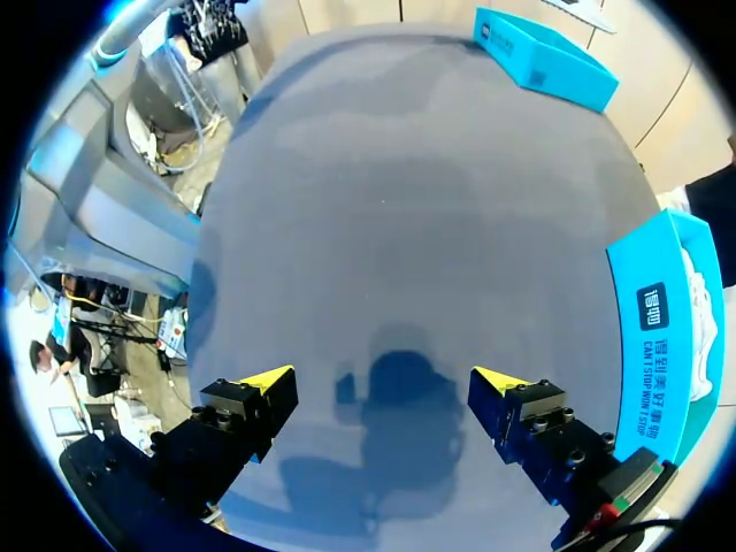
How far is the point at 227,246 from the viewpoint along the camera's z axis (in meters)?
0.297

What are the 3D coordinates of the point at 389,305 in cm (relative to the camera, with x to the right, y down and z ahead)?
(0.6, 2.4, 25.8)

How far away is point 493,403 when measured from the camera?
3.48 inches

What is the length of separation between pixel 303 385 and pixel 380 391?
0.286 ft

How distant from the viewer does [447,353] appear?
0.241m

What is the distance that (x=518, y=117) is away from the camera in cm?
31.8

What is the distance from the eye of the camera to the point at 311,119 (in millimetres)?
348

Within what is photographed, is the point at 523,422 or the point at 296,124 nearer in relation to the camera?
the point at 523,422

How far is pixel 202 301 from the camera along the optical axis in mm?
280

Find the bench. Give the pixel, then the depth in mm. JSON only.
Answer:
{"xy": [403, 173], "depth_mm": 299}

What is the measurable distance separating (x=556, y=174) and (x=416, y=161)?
0.751 feet

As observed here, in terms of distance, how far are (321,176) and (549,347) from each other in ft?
1.215

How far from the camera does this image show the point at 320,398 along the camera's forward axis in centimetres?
23.9

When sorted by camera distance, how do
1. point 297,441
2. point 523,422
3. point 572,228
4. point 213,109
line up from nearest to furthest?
point 523,422 < point 297,441 < point 572,228 < point 213,109

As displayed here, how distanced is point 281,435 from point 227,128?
7.884 ft

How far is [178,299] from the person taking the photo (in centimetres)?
74.0

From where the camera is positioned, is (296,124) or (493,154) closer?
(493,154)

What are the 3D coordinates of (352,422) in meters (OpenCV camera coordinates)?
(-0.034, 0.152, 0.230)
